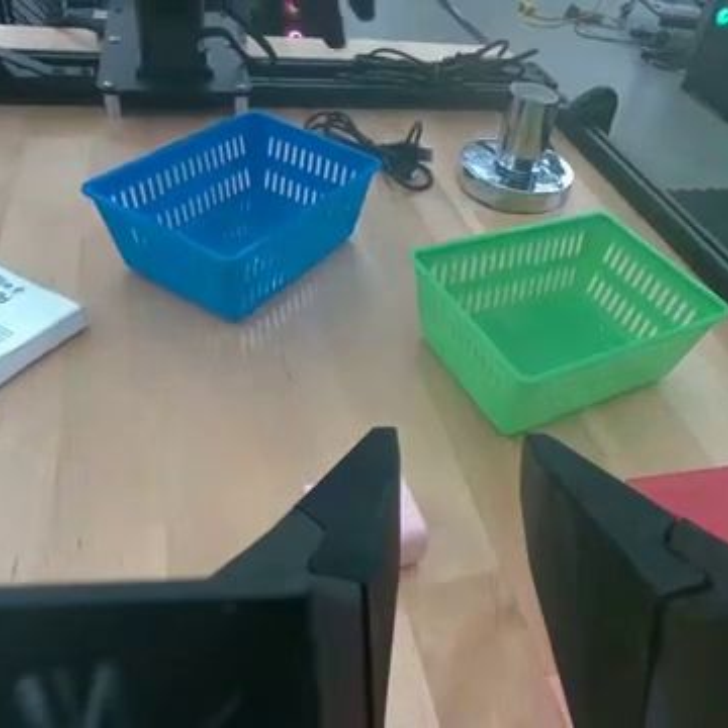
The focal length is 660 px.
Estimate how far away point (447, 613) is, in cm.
27.3
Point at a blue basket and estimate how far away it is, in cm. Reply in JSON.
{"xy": [233, 209], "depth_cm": 47.1}
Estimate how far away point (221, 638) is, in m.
0.035
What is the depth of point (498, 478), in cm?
33.0
